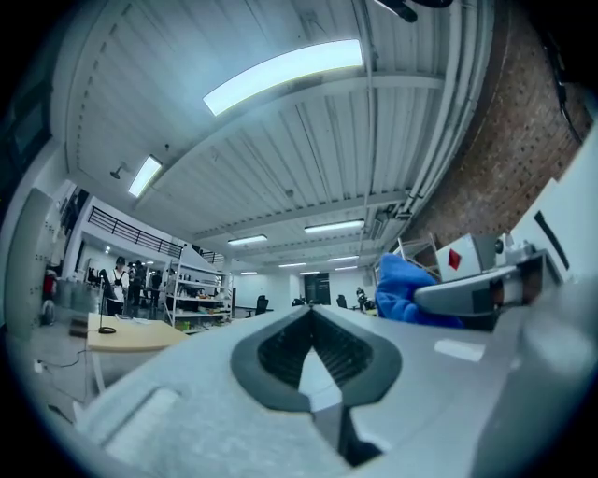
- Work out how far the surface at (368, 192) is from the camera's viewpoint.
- Looks like 217.6 cm.
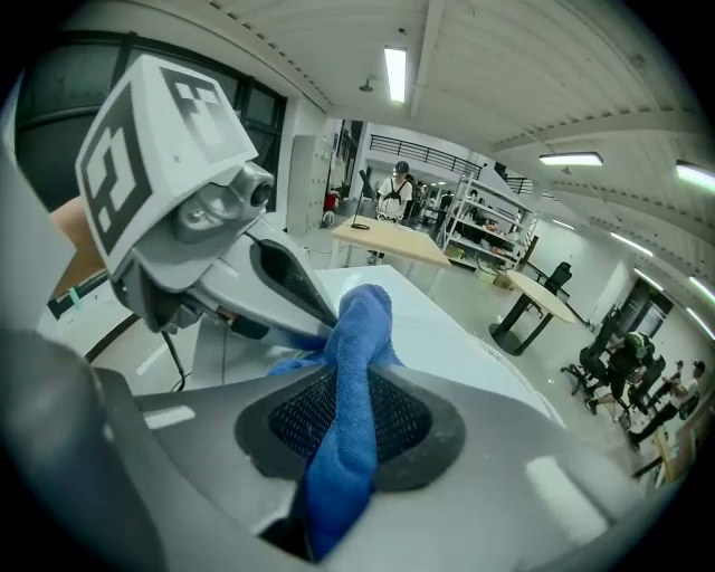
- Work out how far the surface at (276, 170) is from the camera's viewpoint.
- Looks like 254.5 cm.
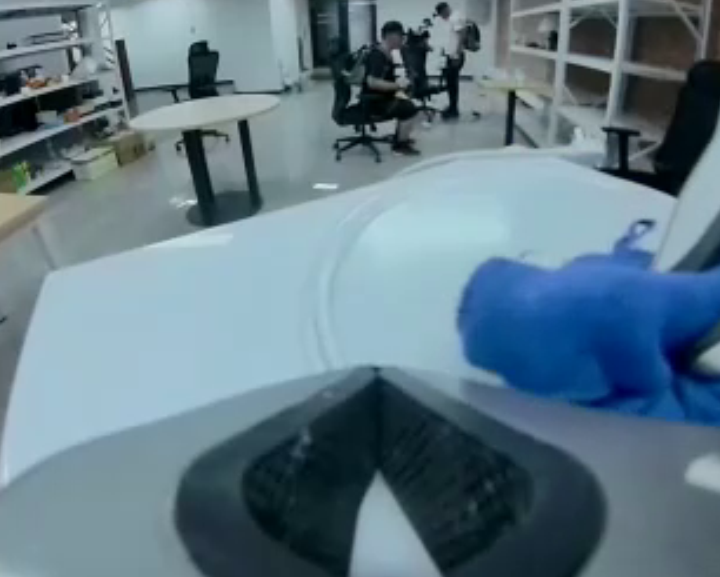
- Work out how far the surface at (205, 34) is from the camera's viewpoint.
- Looks like 446.7 cm.
